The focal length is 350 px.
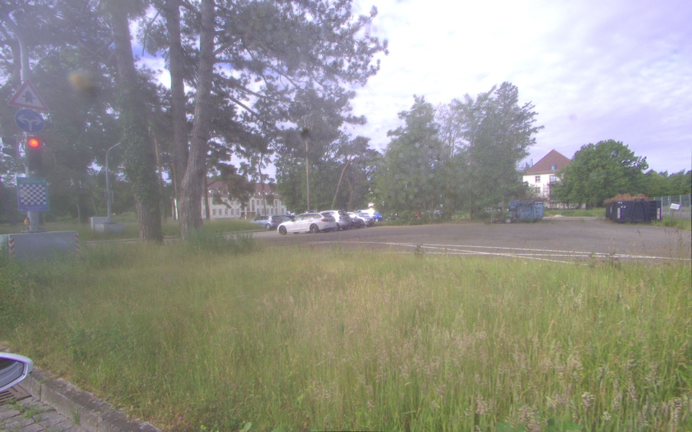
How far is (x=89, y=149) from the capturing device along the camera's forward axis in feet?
107

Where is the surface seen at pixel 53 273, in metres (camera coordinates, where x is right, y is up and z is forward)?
(-5.31, -0.89, 6.41)

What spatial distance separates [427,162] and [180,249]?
79.1 ft

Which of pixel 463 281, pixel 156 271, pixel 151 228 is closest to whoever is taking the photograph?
pixel 463 281

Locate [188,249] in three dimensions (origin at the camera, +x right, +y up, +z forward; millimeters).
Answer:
(-4235, -693, 9484)

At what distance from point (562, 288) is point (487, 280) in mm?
901

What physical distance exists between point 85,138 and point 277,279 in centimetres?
3671

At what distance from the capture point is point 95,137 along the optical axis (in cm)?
3534

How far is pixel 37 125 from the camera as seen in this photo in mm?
9242

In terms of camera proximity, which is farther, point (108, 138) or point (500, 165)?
point (108, 138)

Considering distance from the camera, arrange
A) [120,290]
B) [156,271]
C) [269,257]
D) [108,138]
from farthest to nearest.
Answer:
[108,138], [269,257], [156,271], [120,290]

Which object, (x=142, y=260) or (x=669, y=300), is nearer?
(x=669, y=300)

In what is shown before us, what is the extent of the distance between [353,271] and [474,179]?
2199 centimetres

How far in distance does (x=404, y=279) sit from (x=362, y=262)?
3.46 ft

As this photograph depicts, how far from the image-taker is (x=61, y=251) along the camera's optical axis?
26.6 ft

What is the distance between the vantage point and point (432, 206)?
99.6 feet

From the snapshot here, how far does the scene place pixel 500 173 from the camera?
27.8m

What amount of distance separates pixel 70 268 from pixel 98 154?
37150mm

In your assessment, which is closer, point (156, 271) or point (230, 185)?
point (156, 271)

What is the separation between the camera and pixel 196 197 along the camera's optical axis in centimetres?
1233

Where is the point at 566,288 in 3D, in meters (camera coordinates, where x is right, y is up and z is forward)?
(2.62, -0.76, 4.23)

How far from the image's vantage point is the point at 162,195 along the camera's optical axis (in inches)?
489

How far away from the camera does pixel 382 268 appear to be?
6177 mm
